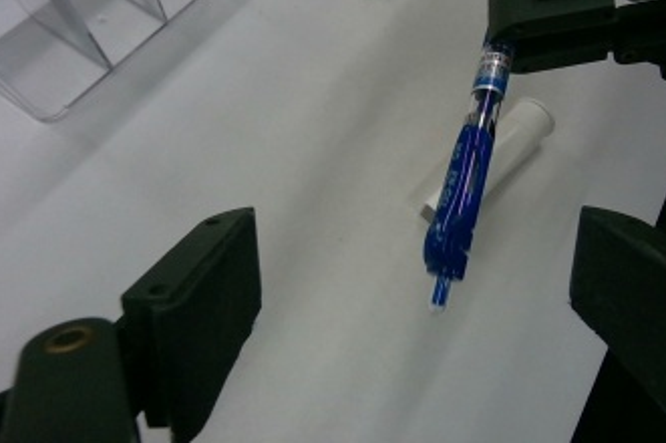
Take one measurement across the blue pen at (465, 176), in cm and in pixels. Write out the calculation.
Real span: about 1.2 cm
Edge pixels: (447, 172), (484, 180)
Span in the image = sqrt((484 - 447)^2 + (180 - 172)^2) = 38 px
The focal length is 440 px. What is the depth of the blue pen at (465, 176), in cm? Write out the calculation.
Depth = focal length * real span / span in the image = 440 * 1.2 / 38 = 13.9 cm
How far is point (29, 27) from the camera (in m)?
0.227
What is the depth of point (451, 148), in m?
0.251
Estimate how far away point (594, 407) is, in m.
0.215
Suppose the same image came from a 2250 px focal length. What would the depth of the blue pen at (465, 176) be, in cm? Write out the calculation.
Depth = focal length * real span / span in the image = 2250 * 1.2 / 38 = 71.1 cm
